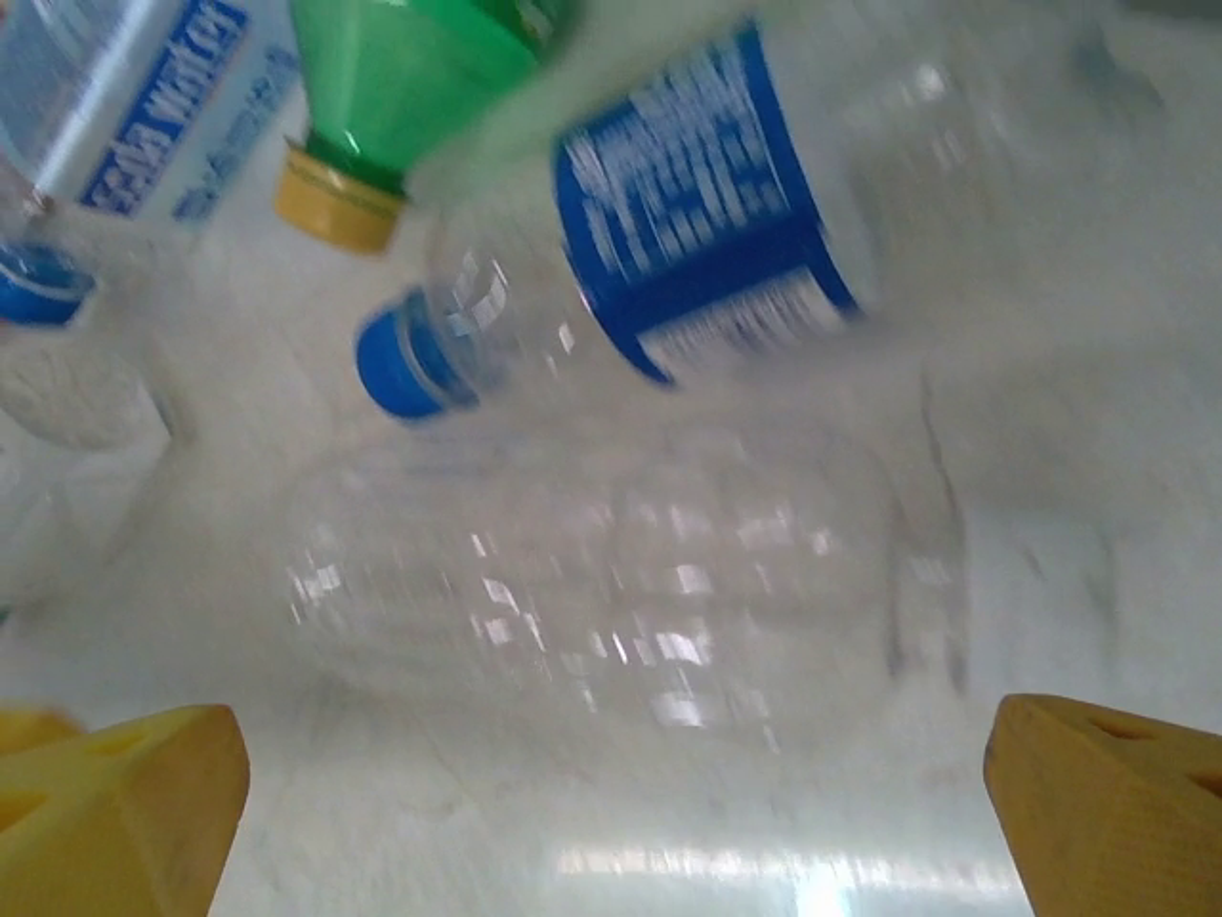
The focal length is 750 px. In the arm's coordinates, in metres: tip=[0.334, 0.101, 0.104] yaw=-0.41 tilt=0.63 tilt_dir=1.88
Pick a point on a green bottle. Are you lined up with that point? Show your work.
Green bottle: pixel (411, 67)
Going straight down, the gripper lands at: (782, 608)
Gap right in the picture ≈ -0.067 m
Gap up in the picture ≈ 0.120 m
Picture right, in the arm's axes = (cos(yaw), sin(yaw)) = (cos(-0.41), sin(-0.41)) = (0.917, -0.399)
Picture up, in the arm's axes = (-sin(yaw), cos(yaw)) = (0.399, 0.917)
Move = gap right · picture right + gap up · picture up = -0.067 · (0.917, -0.399) + 0.120 · (0.399, 0.917) = (-0.014, 0.137) m
Target = tip + move = (0.334, 0.101) + (-0.014, 0.137) = (0.320, 0.238) m
Distance to move = √((-0.014)² + 0.137²) = 0.138 m
Lined up (within 0.02 m)? 0.138 ≥ 0.02, so no
